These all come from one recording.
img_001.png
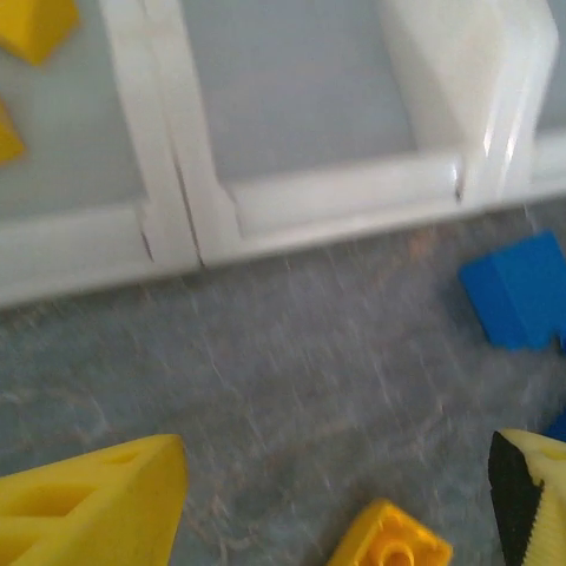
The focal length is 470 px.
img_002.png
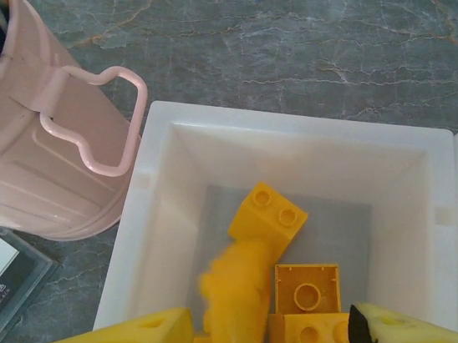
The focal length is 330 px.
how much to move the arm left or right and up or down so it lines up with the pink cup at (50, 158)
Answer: Left 0.088 m; up 0.030 m.
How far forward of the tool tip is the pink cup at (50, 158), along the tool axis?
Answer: 0.055 m.
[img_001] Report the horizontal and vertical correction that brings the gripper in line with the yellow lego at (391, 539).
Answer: Right 0.022 m; down 0.088 m.
